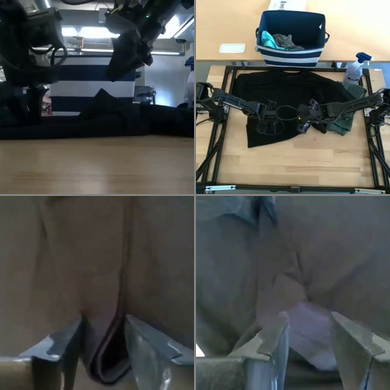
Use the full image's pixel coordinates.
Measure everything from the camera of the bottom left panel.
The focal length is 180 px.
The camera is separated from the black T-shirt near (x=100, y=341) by 4.4 inches.
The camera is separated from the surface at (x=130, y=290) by 4.1 inches.
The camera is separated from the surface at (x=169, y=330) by 4.0 inches.
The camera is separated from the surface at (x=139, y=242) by 3.8 inches.
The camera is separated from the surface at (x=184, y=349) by 2.7 inches.
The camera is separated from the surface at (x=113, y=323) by 4.3 inches.
